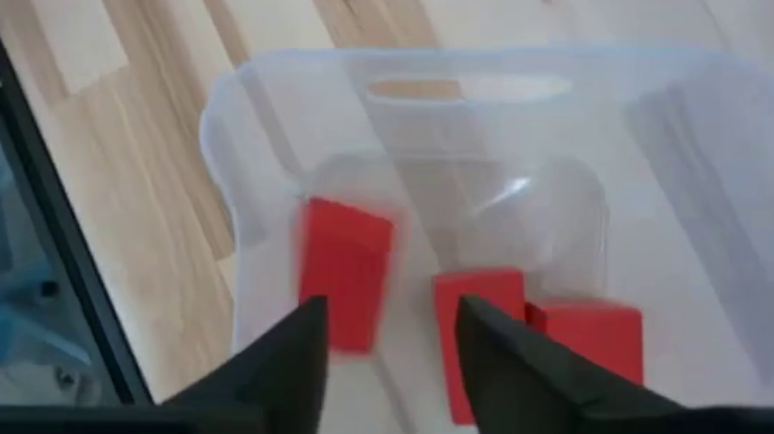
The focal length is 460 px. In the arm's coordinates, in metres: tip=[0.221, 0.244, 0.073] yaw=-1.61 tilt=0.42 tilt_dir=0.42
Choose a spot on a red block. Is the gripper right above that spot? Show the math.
Red block: at (495, 283)
Spot straight below the gripper: (412, 286)
Offset right in the picture ≈ 0.029 m
Offset up in the picture ≈ 0.004 m
Picture right, in the arm's axes = (cos(yaw), sin(yaw)) = (cos(-1.61), sin(-1.61)) = (-0.039, -0.999)
Picture up, in the arm's axes = (-sin(yaw), cos(yaw)) = (0.999, -0.039)
Move = offset right × picture right + offset up × picture up = 0.029 × (-0.039, -0.999) + 0.004 × (0.999, -0.039) = (0.003, -0.029) m
New position = tip + move = (0.221, 0.244) + (0.003, -0.029) = (0.224, 0.215) m
Distance to move = √(0.003² + (-0.029)²) = 0.029 m
Lined up (within 0.02 m)? 0.029 ≥ 0.02, so no
